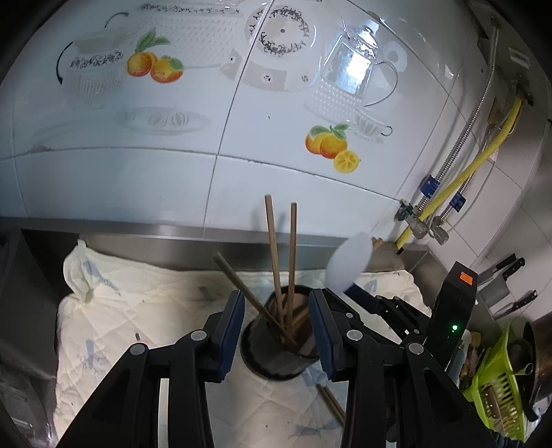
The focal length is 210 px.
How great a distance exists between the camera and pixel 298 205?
1.033 ft

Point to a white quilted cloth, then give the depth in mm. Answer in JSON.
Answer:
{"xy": [145, 310], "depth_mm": 265}

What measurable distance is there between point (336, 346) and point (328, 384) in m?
0.286

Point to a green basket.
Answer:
(497,389)

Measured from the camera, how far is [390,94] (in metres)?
0.213

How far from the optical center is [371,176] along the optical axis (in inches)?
12.30

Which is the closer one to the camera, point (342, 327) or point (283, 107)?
point (342, 327)

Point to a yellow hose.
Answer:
(483, 159)

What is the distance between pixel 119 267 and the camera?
24.4 cm

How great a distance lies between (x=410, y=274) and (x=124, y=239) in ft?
2.278

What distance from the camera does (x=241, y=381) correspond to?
24.6 centimetres

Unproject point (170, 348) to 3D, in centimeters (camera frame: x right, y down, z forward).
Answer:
(-4.3, 4.4, 7.0)

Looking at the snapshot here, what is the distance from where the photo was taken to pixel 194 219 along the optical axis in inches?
10.92

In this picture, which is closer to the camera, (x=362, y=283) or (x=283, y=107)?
(x=283, y=107)

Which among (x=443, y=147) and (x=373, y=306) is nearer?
(x=373, y=306)

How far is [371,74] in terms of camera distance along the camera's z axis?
0.189m

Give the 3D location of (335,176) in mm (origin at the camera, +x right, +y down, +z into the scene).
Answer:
(86, -92, 294)

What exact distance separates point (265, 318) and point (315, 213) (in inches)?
7.33

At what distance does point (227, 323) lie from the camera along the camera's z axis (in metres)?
0.088

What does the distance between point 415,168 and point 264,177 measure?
289 millimetres

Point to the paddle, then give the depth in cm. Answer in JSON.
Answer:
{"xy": [348, 265], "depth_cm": 23.9}
